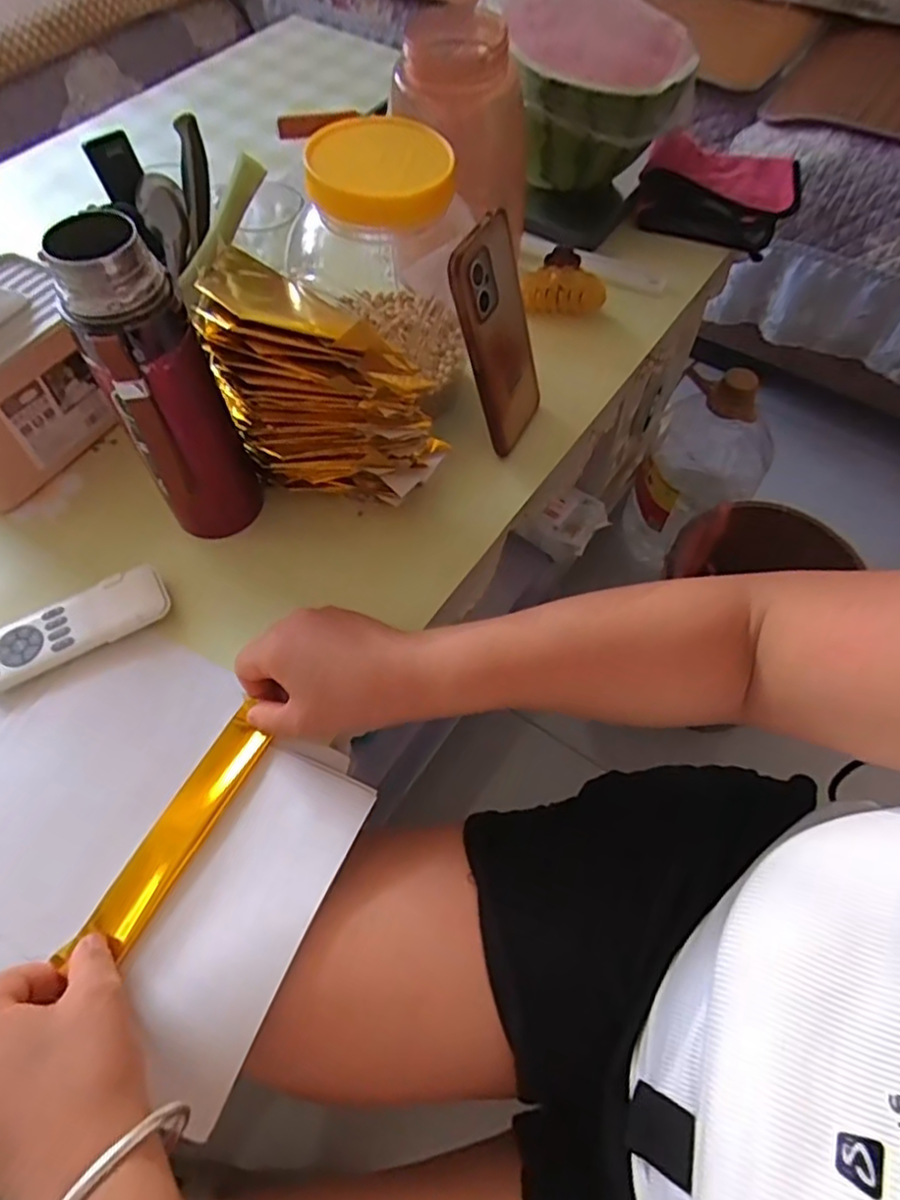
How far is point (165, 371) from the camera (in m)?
0.387
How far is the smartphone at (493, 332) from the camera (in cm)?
48.8
